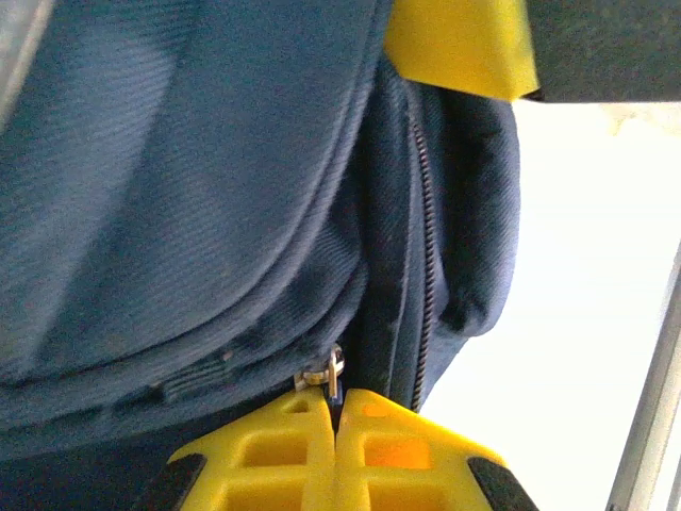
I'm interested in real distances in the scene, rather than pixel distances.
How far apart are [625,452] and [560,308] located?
0.247ft

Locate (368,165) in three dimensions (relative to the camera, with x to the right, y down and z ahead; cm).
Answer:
(0.8, -2.1, 9.3)

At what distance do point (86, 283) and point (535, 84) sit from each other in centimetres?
8.7

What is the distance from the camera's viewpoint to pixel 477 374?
0.18m

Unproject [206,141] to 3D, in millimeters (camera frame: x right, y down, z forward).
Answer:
(-22, -21, 73)

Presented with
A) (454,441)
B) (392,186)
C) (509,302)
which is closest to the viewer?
(454,441)

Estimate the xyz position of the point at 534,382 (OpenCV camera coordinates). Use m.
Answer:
(0.090, 0.056, 0.187)

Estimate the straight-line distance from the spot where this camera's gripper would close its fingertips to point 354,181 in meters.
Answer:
0.05

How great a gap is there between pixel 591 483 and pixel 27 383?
222mm

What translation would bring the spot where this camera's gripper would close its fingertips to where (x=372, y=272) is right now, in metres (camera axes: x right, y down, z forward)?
(0.008, -0.031, 0.001)

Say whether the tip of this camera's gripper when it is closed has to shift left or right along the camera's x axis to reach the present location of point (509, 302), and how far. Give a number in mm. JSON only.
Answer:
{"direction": "right", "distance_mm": 79}

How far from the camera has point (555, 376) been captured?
0.19 m

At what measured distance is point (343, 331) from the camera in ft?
0.32

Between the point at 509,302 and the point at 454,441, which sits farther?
the point at 509,302

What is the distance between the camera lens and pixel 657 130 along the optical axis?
24.6 centimetres

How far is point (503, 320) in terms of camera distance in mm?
187

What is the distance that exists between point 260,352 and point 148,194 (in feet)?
0.12

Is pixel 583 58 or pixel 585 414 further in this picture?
pixel 585 414

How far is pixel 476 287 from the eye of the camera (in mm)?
116

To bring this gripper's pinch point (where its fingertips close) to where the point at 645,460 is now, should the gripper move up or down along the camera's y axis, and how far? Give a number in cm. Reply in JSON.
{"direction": "down", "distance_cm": 6.4}

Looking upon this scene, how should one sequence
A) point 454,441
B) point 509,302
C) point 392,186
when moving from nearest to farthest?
1. point 454,441
2. point 392,186
3. point 509,302

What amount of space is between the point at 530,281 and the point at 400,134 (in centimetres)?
13.5

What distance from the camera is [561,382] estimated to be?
7.56 inches

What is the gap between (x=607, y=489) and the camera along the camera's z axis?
0.19 meters

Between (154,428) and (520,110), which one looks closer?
(154,428)

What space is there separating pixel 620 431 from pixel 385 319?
6.97 inches

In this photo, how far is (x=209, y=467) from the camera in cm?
6.1
